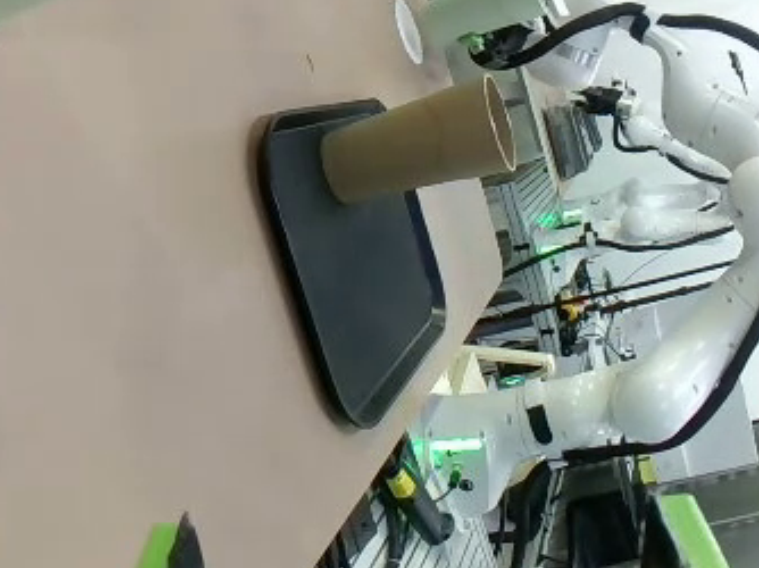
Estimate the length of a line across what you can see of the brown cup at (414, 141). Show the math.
Physical size ≈ 7.1 cm
Edge pixels: (404, 105), (428, 186)
Apparent size = √((428 - 404)² + (186 - 105)²) = 84 px
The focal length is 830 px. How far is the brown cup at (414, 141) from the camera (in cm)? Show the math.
Depth = focal length × physical size / apparent size = 830 × 7.1 / 84 = 70.2 cm
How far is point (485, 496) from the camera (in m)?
1.192
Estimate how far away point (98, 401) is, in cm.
38.0
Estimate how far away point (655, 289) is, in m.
2.814
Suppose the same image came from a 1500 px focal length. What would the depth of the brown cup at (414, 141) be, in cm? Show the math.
Depth = focal length × physical size / apparent size = 1500 × 7.1 / 84 = 126.8 cm
